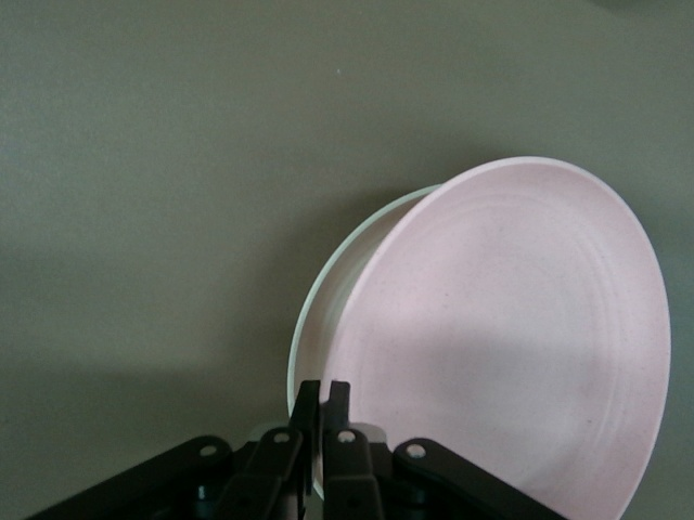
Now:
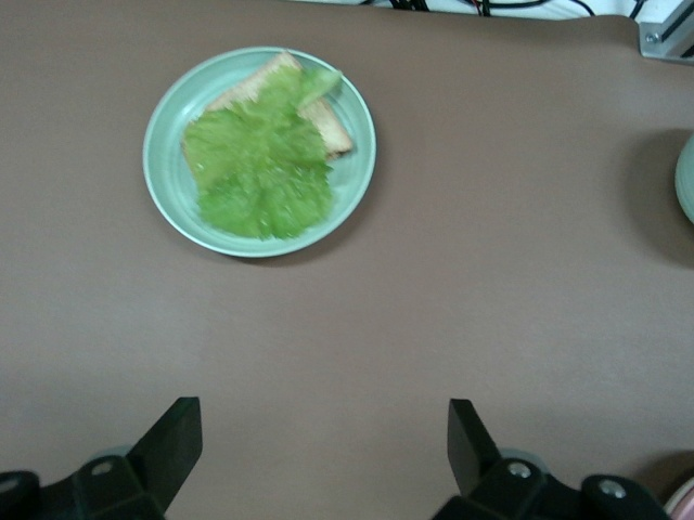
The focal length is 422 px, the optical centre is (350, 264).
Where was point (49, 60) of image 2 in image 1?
out of view
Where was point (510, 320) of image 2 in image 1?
out of view
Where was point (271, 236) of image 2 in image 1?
out of view
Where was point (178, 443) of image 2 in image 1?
on the gripper
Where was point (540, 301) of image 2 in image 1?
out of view
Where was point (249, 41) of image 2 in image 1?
out of view
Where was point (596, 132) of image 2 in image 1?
out of view
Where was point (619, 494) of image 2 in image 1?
on the gripper
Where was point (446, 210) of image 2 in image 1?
out of view
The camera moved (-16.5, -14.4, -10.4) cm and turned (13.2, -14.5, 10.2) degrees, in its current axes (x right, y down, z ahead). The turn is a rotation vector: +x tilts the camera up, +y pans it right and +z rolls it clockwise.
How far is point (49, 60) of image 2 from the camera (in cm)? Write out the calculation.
Match in image 1: out of view, so can't triangulate
Depth by eye: about 40.7 cm
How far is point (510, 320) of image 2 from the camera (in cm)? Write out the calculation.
Match in image 1: out of view, so can't triangulate
Depth by eye: about 34.8 cm
